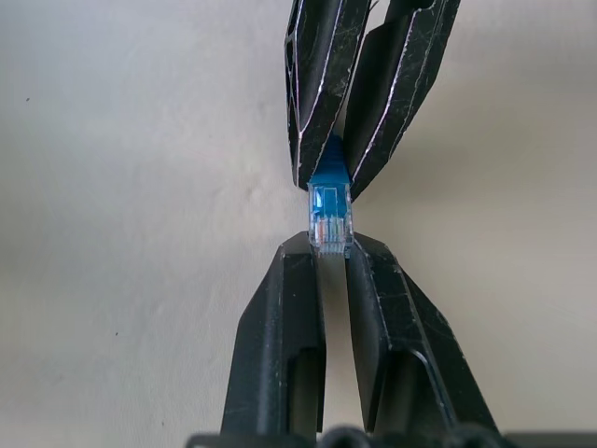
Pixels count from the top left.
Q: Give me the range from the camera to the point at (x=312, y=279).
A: 76 mm
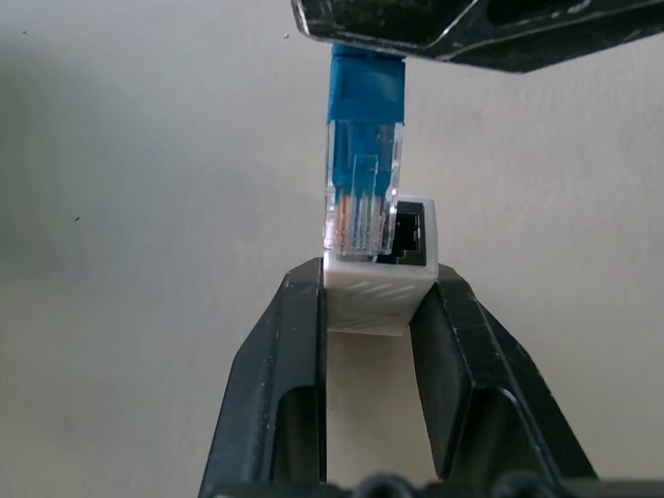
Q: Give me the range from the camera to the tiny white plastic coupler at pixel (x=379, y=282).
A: 77 mm
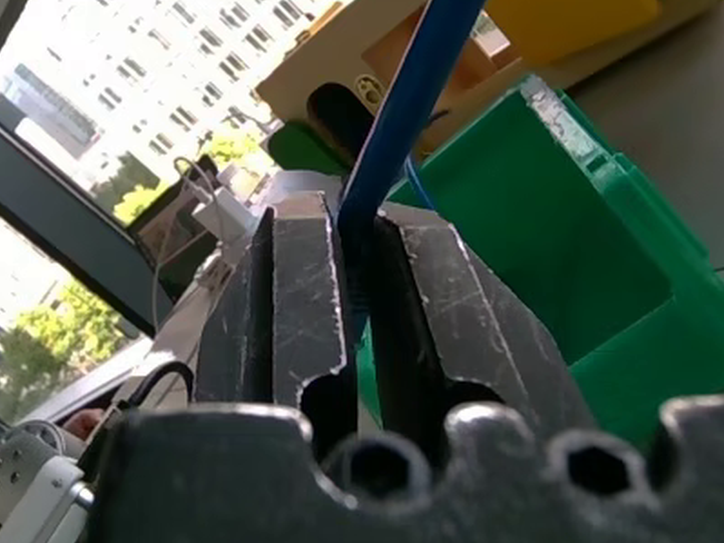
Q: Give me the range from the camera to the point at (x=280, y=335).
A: 73 mm
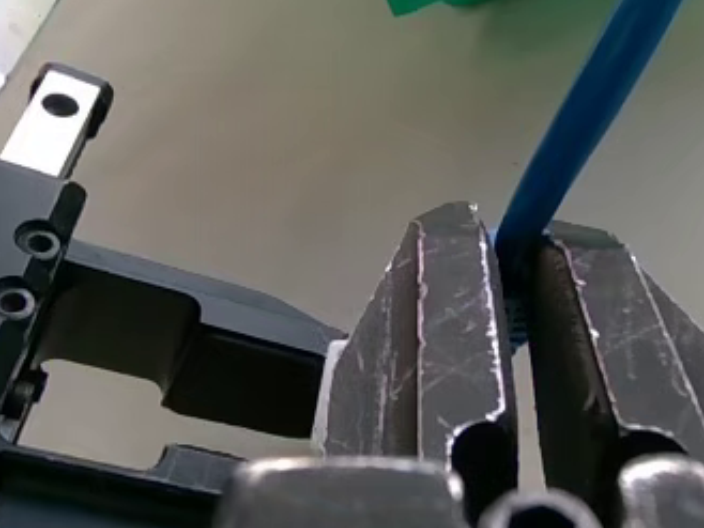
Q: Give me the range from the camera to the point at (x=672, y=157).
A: 165 mm
